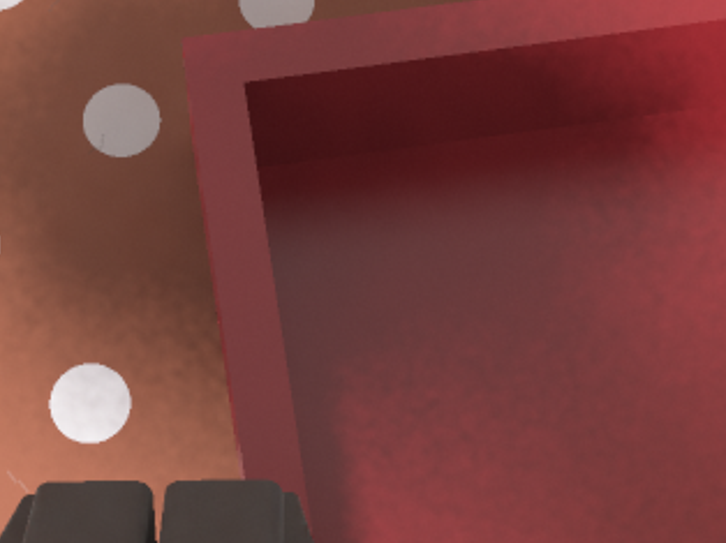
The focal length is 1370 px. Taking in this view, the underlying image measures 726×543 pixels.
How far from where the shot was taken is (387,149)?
7.91 inches

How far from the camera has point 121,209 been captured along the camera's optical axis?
19.9cm

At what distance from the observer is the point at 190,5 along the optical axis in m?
0.208

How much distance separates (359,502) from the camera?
188mm

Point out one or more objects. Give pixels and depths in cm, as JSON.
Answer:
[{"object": "tray", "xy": [662, 384], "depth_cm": 19.6}]

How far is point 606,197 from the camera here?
0.202 m

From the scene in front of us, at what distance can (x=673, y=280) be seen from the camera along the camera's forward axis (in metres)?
0.200

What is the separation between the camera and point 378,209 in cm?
19.9

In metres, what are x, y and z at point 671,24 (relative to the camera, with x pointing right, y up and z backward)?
(0.038, 0.030, -0.175)

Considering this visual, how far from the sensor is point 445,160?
20.2 cm

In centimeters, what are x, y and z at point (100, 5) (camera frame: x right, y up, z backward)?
(-4.0, 4.0, -20.7)
